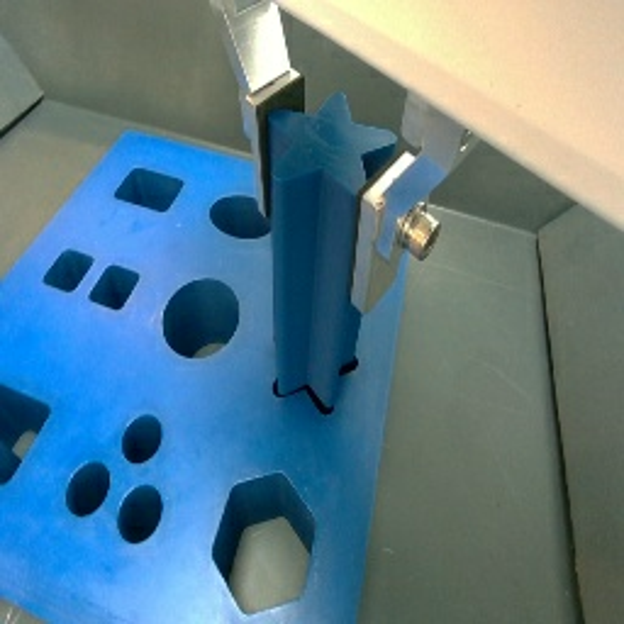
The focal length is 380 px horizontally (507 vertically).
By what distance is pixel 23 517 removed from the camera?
161 millimetres

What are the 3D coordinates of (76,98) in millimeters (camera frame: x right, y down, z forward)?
(-241, -169, 398)

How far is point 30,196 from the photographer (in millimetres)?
333

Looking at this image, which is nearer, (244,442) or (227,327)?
(244,442)

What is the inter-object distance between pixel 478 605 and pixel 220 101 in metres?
0.352

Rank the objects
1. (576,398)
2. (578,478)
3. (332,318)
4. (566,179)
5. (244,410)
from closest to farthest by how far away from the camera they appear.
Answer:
(566,179)
(332,318)
(244,410)
(578,478)
(576,398)

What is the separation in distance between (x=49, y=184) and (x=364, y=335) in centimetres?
31.0

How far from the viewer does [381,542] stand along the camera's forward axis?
0.209 m

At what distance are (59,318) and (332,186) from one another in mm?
177

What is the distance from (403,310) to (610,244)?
5.70 inches

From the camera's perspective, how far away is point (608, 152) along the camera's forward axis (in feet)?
0.197

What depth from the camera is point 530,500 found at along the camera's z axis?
0.222 m

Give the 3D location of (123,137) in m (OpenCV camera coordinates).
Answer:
(-0.142, -0.102, 0.295)

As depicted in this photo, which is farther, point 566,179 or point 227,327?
point 227,327

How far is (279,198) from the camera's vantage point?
11.8cm

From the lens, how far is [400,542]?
8.24 inches

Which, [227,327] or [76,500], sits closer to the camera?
[76,500]

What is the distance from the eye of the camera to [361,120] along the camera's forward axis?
1.084 feet

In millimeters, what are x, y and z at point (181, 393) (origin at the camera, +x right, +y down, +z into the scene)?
(-62, 31, 192)

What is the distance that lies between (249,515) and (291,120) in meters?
0.149

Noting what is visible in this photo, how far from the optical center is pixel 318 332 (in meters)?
0.159

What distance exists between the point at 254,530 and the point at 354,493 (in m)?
0.068

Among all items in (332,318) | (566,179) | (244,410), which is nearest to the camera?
(566,179)
